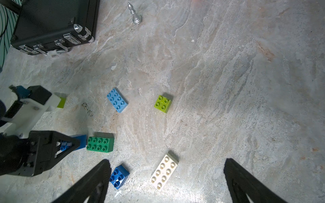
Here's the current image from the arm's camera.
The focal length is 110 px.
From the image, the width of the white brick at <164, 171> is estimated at 3 cm.
